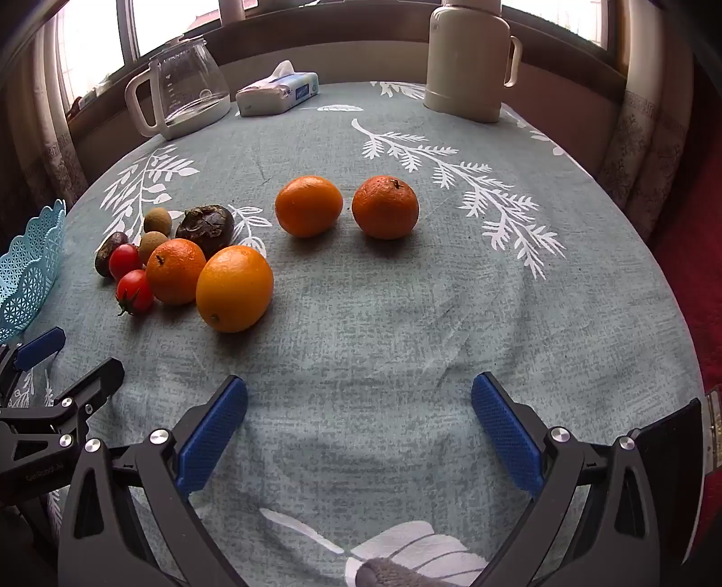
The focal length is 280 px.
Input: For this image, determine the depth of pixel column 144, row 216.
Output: 8.3 in.
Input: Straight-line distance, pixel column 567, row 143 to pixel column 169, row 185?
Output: 38.1 in.
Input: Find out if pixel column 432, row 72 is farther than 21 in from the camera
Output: No.
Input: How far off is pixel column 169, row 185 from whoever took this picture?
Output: 9.4 in.
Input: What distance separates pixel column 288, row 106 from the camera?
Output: 13.8 in.
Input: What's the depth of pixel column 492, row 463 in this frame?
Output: 3.4 in.
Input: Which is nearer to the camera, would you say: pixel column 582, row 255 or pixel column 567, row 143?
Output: Pixel column 582, row 255.
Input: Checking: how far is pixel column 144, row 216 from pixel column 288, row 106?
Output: 11.0 in.
